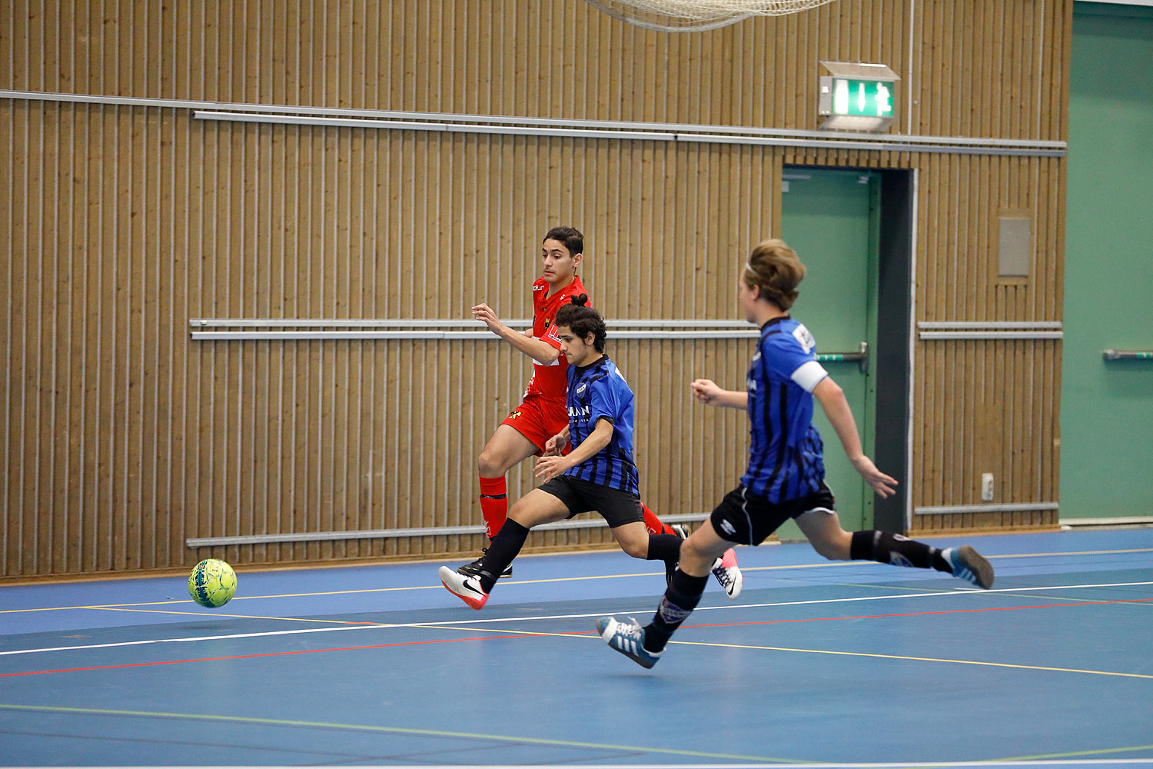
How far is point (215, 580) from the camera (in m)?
14.44
